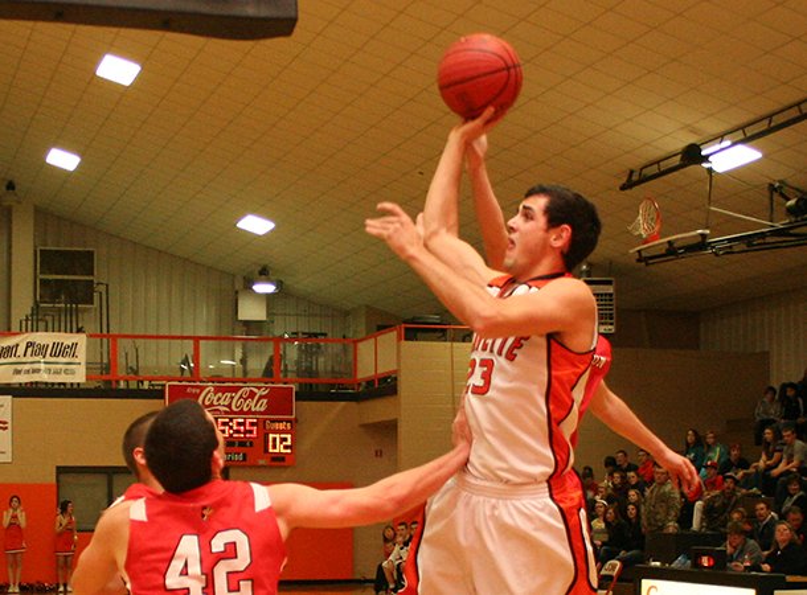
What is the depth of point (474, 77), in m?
3.809
